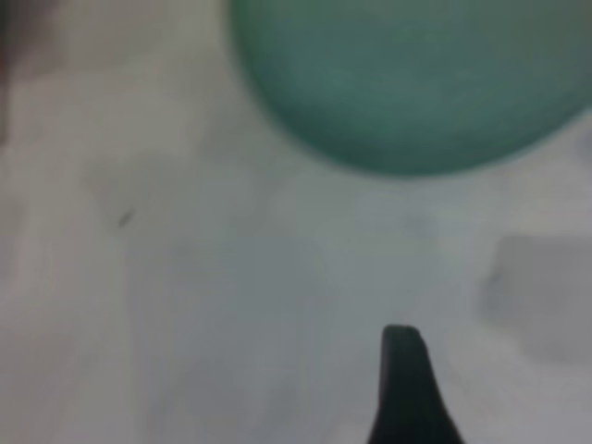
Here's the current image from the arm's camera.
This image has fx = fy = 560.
camera to the green plate at (407, 83) longer than camera to the spot at (85, 249)? Answer in JSON.
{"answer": false}
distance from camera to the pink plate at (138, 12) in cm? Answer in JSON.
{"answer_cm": null}
